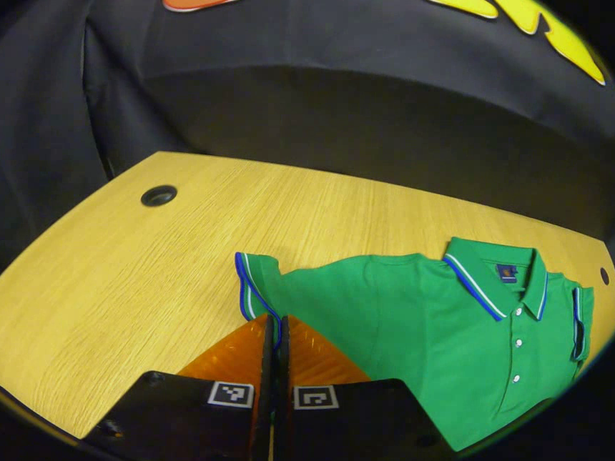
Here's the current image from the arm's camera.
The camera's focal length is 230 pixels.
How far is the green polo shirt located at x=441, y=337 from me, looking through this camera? 0.164m
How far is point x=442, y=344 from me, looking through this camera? 0.158m
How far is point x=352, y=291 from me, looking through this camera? 0.203m
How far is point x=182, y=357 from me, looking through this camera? 0.146m
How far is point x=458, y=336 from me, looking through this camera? 0.161m
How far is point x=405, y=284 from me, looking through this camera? 0.212m
